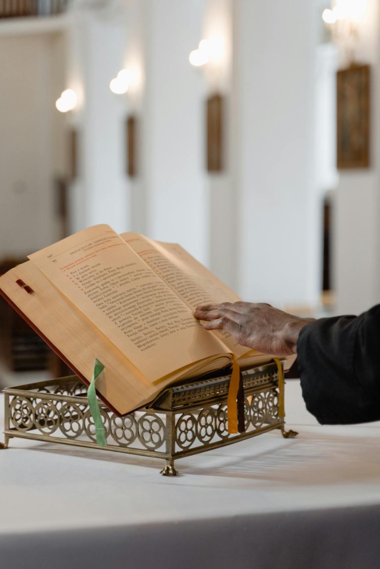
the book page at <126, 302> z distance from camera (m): 1.53
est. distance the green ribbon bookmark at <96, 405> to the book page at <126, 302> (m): 0.14
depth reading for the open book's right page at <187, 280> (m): 1.69
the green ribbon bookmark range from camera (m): 1.50
